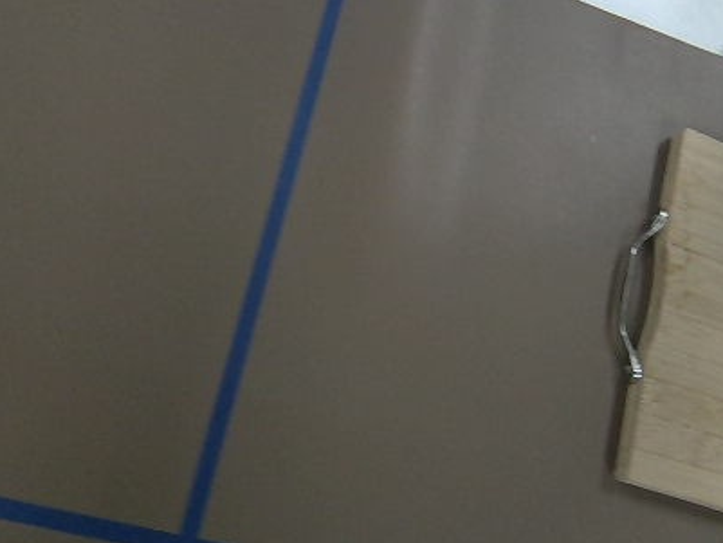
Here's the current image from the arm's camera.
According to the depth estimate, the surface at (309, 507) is 471 mm from the camera.
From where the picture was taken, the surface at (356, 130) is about 516 mm away.
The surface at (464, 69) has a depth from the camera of 540 mm.
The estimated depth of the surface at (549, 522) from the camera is 498 mm.
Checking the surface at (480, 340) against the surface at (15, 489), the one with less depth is the surface at (15, 489).
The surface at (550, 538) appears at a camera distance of 497 mm.
